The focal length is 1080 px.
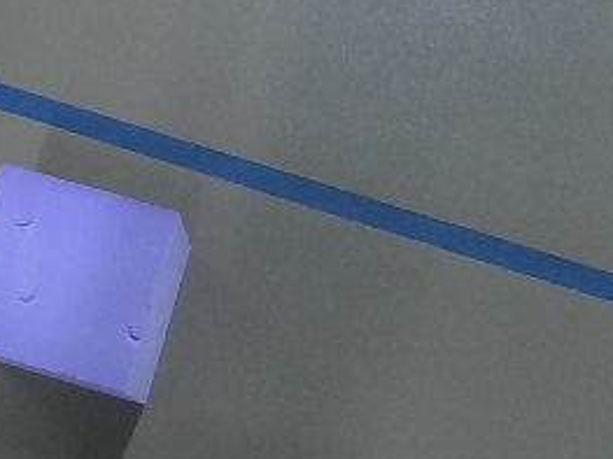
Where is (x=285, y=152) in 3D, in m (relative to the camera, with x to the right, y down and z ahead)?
(-0.008, -0.029, 0.407)

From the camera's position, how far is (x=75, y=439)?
381 mm

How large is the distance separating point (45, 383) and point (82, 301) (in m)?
0.07

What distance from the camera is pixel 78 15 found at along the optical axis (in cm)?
41.6

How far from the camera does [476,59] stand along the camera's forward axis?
418 millimetres

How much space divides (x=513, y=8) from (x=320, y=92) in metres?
0.08

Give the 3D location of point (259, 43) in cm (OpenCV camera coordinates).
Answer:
(-1.8, -7.1, 41.6)

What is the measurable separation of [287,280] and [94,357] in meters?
0.09

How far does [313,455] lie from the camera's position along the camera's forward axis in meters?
0.38

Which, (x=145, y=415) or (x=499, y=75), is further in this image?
(x=499, y=75)

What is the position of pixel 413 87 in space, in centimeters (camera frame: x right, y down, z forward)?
(4.0, -5.3, 41.5)

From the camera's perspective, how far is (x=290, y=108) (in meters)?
0.41

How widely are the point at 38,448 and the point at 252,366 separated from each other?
3.29 inches

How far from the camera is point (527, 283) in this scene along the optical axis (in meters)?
0.40

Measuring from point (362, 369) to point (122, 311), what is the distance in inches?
3.99

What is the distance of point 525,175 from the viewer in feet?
1.34

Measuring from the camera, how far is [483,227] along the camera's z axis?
0.41 metres

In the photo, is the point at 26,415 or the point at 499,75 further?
the point at 499,75

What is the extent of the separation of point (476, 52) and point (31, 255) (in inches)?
7.40

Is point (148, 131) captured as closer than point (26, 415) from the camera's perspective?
No

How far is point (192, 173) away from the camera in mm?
404
